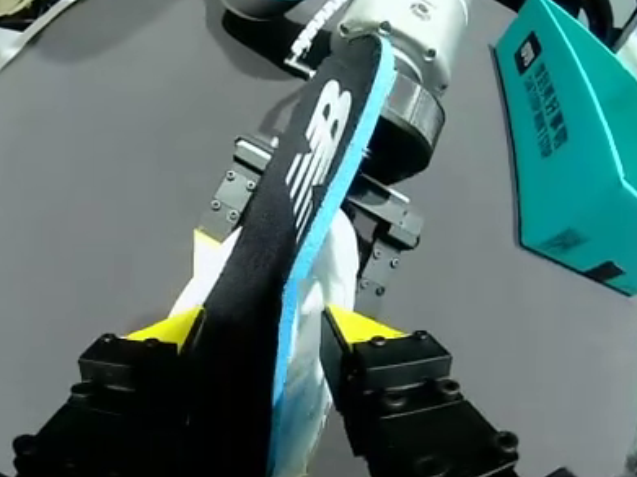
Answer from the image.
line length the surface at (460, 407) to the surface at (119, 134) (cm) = 30.5
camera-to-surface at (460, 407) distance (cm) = 7.3
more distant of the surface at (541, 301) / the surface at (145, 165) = surface at (541, 301)
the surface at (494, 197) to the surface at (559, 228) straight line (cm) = 8.4
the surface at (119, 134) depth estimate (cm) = 25.5
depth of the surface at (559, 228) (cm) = 27.7
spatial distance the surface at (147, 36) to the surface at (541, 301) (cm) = 51.8
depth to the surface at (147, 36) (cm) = 30.1
